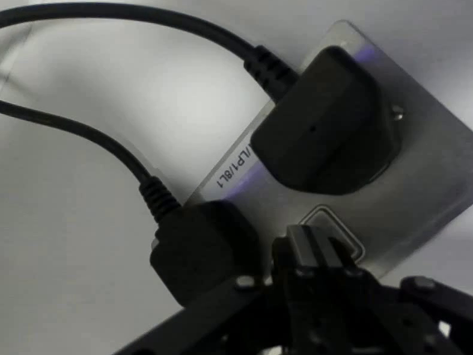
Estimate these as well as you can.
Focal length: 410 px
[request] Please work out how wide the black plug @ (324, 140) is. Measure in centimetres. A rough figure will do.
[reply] The real width of the black plug @ (324, 140) is roughly 5 centimetres.
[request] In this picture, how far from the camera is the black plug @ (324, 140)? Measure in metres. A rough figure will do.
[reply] The black plug @ (324, 140) appears at a camera distance of 0.15 metres.
